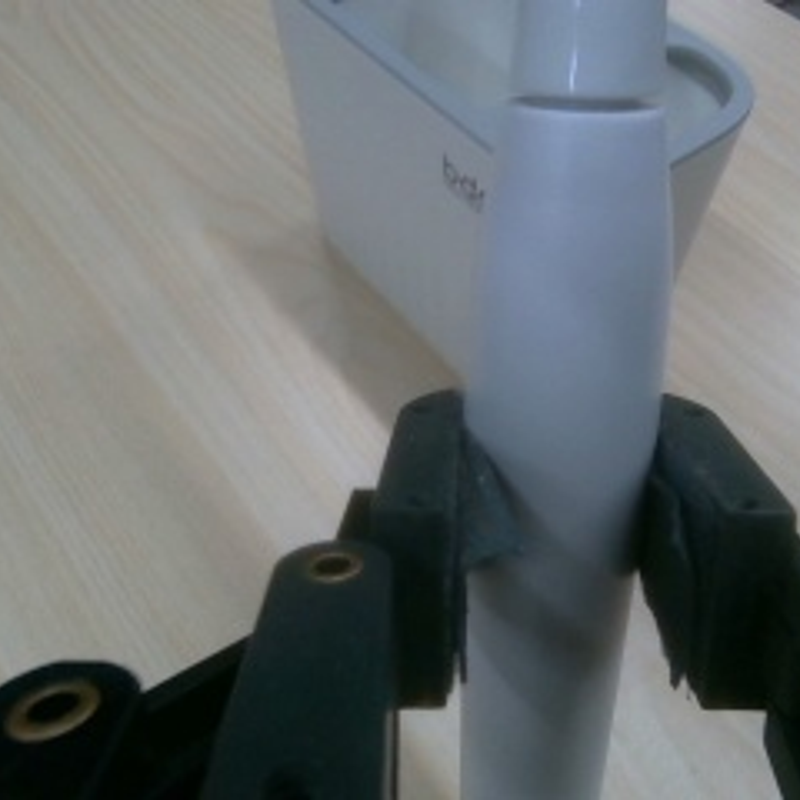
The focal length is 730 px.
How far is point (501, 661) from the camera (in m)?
0.101
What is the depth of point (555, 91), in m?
0.076
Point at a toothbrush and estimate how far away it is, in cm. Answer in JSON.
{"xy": [575, 275], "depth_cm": 7.9}
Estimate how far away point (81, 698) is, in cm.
5.9
